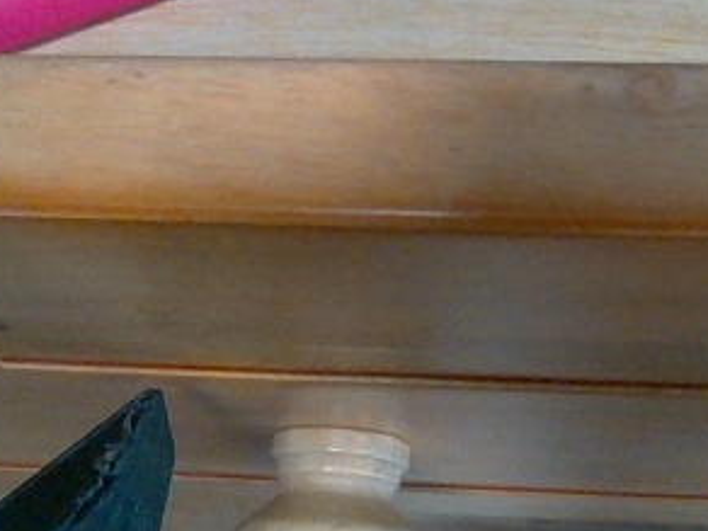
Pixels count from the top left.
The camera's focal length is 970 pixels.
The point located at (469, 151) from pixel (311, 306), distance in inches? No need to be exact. ~1 inch
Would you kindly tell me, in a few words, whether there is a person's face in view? No, there isn't one.
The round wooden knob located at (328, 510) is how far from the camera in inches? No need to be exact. ~4 inches
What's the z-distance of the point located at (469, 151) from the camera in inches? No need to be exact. ~3 inches
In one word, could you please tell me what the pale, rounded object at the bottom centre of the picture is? Knob
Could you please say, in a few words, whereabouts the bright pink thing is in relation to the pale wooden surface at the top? On or over its left end
